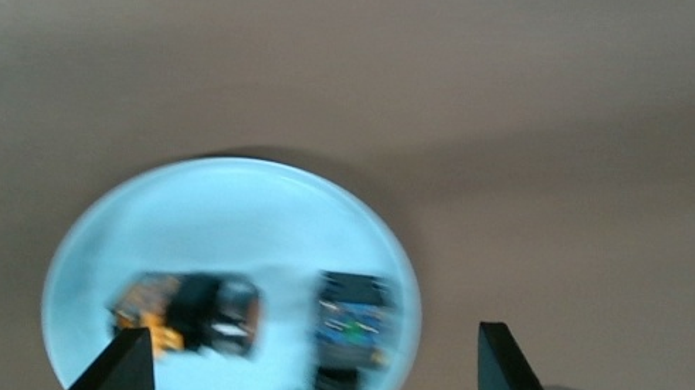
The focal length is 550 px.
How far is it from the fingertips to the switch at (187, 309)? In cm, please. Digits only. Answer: 11.4
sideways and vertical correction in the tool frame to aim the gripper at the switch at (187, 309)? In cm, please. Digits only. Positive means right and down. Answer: -6.7, 3.0
